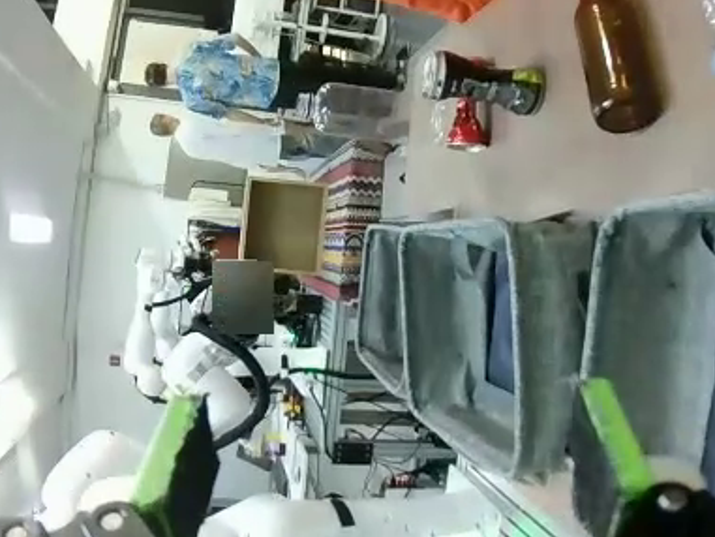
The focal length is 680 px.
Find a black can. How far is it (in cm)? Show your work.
Position in the image: (483, 81)
Opposite edges: (422, 72), (544, 94)
Size in the image = sqrt((544 - 422)^2 + (94 - 72)^2) = 124 px
Actual size: about 13.6 cm
Distance = focal length * actual size / size in the image = 680 * 13.6 / 124 = 74.6 cm
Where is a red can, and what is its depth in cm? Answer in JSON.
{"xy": [462, 124], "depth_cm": 86.5}
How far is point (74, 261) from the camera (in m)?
5.437
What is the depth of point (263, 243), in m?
2.827
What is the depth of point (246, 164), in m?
4.843
